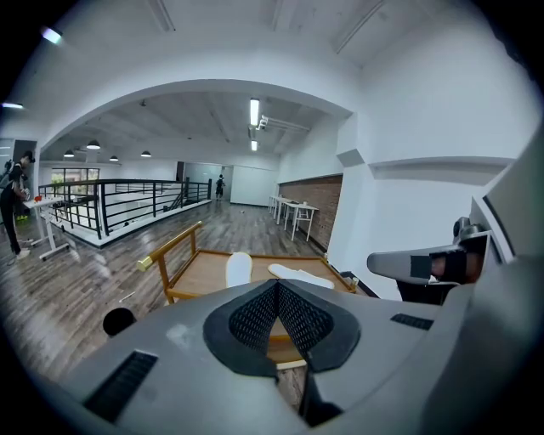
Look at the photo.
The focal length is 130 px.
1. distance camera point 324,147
around 2315 millimeters
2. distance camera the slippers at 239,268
around 471 millimeters
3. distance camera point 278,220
around 3857 millimeters
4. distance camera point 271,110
around 2731 millimeters
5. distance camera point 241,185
around 5574 millimeters
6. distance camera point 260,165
around 5528 millimeters
